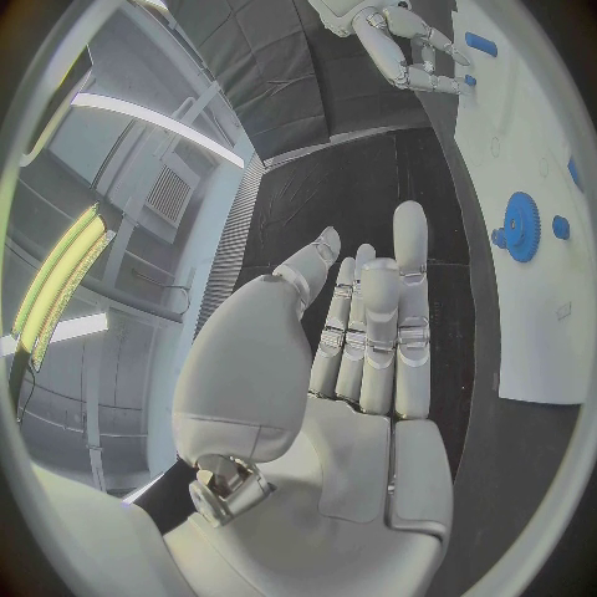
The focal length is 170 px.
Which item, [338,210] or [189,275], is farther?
[189,275]

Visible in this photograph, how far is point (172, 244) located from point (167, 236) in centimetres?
14.4

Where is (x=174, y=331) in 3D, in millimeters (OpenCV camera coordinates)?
(-1246, 250, 1353)

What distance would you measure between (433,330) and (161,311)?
6.946ft

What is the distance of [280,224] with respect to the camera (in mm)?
1051

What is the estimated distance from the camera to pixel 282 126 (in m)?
1.04

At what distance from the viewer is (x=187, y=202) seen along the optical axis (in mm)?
1550

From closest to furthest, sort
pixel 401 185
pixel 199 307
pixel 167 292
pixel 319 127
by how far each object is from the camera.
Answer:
pixel 401 185, pixel 319 127, pixel 199 307, pixel 167 292

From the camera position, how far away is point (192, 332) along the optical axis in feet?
4.07

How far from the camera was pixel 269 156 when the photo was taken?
1.26m

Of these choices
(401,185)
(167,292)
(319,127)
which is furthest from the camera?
(167,292)

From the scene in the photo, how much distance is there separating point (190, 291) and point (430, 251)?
5.905 ft

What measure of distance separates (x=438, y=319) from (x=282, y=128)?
4.722 ft

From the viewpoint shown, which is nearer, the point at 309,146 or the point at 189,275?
the point at 309,146

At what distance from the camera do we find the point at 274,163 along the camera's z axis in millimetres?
1307

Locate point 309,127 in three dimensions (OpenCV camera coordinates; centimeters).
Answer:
(5.2, -105.0, 102.8)

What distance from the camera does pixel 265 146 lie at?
1.19 m

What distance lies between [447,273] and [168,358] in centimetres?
219.4

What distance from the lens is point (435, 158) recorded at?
2.332ft

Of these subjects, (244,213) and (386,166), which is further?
(244,213)

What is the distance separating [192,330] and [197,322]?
9.1 centimetres

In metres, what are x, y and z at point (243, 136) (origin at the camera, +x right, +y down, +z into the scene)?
(-0.867, -1.918, 1.938)

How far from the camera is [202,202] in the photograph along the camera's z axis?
1.68 metres
